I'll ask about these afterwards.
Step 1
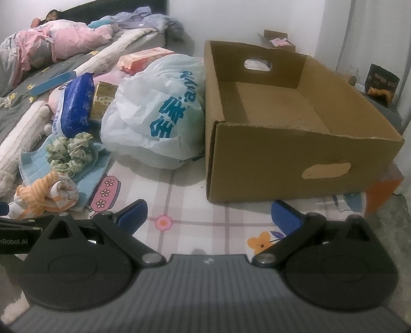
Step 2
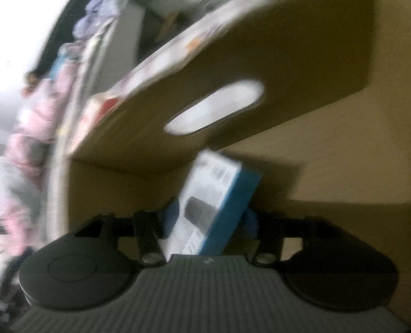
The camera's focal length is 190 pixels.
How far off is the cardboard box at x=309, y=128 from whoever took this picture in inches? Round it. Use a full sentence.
The photo places the cardboard box at x=309, y=128 at a depth of 6 inches.
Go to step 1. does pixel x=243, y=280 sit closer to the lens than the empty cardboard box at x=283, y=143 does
yep
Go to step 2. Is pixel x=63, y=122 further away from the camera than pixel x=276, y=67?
yep
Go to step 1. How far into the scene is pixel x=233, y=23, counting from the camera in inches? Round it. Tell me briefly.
The distance between the lens and pixel x=233, y=23 is 58 inches.
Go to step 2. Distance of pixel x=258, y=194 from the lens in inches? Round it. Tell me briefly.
The scene depth at pixel x=258, y=194 is 7 inches.
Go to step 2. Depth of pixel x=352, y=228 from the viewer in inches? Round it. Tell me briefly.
Pixel x=352, y=228 is at a depth of 4 inches.
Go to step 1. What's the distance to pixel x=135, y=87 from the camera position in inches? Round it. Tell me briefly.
Pixel x=135, y=87 lies at roughly 8 inches from the camera.
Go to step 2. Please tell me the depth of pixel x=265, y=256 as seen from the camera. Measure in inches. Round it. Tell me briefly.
Pixel x=265, y=256 sits 2 inches from the camera.
